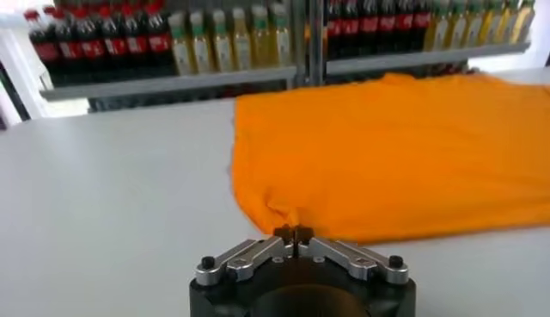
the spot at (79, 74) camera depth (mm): 964
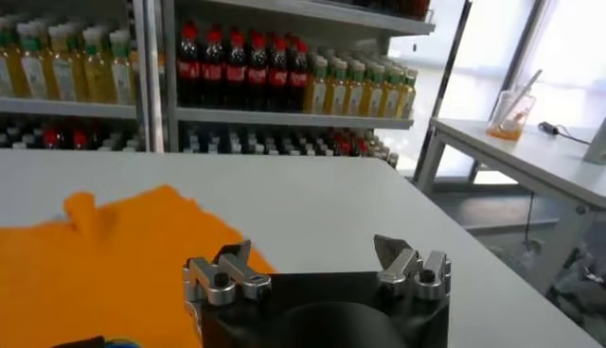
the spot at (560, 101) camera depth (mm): 2250
